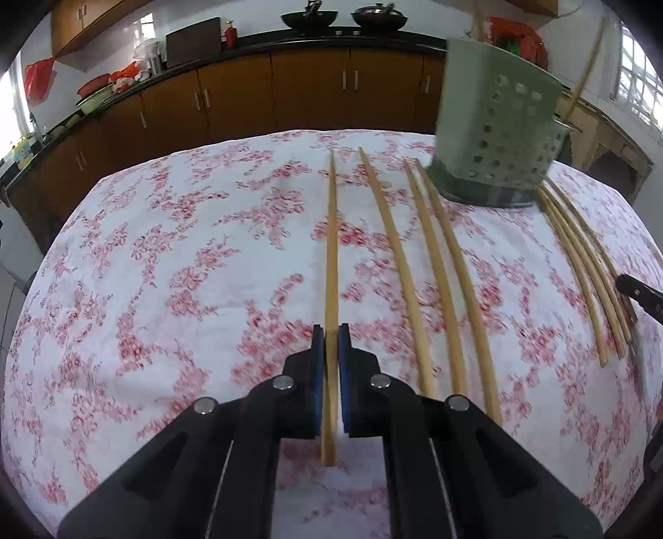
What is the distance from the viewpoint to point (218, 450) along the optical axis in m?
0.055

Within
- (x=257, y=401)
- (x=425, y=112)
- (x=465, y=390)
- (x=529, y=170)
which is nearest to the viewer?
(x=257, y=401)

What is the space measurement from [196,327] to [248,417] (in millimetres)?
88

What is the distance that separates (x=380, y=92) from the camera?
103.9 cm

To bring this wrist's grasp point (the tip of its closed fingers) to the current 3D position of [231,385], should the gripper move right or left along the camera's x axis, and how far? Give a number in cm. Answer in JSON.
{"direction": "left", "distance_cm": 4.9}

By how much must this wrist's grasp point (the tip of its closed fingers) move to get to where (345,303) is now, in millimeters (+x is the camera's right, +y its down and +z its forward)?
(8, -17, 11)

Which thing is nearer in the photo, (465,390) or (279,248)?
(465,390)

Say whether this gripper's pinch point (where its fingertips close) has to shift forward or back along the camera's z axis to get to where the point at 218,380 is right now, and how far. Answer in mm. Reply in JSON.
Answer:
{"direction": "back", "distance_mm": 18}

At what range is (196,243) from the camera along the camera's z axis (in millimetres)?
172

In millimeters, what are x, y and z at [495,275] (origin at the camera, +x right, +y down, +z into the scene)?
(115, 4, 151)

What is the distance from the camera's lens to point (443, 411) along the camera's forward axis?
0.066 m

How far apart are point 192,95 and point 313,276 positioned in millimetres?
1371

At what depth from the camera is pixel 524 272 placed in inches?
5.98

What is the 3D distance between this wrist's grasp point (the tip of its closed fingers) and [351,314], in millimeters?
17

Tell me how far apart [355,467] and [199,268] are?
0.496ft

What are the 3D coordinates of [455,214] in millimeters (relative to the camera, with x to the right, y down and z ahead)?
(103, -47, 190)

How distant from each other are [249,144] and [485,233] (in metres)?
0.278

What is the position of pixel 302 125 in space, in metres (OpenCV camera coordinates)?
(-0.148, -0.758, 1.171)

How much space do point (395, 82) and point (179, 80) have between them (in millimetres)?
1097

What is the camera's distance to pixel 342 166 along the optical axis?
0.234 meters

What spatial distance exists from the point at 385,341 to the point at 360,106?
131.7 cm

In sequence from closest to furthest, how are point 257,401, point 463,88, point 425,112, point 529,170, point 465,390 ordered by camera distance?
point 257,401
point 465,390
point 463,88
point 529,170
point 425,112

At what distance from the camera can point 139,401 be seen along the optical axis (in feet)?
0.324

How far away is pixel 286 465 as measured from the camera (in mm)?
88

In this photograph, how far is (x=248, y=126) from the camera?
3.726ft

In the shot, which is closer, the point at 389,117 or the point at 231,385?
the point at 231,385

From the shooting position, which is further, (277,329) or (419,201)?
(419,201)
